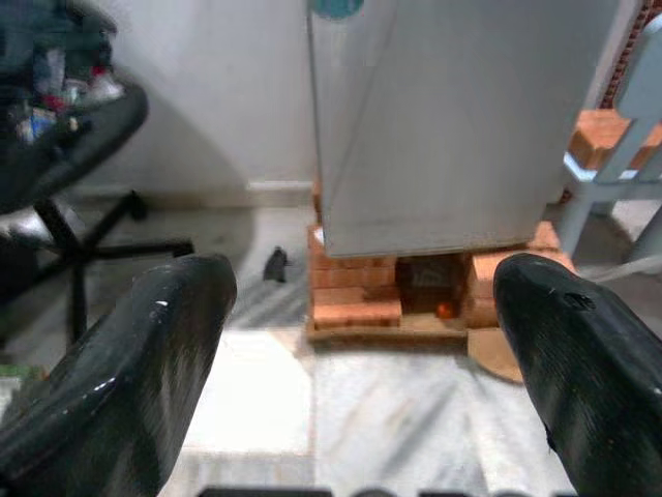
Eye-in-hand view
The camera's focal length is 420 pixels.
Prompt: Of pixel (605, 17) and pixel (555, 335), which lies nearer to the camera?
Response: pixel (555, 335)

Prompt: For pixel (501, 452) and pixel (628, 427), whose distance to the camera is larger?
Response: pixel (501, 452)

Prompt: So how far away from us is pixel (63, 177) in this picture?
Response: ~75.9 cm

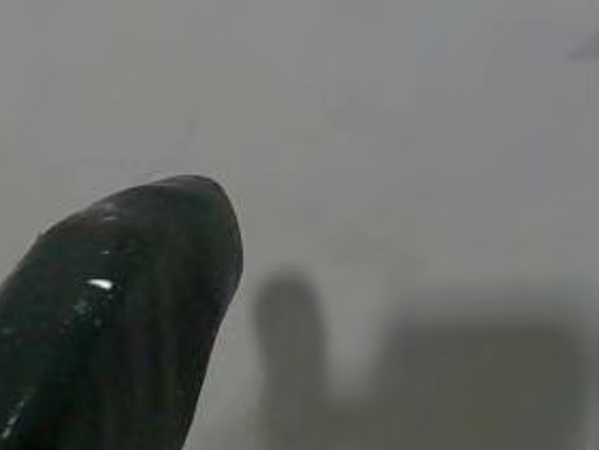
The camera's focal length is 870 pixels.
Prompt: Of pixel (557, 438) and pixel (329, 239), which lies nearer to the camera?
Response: pixel (329, 239)

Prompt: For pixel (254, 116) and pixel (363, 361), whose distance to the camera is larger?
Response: pixel (363, 361)

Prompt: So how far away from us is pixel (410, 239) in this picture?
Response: ~17.6 cm

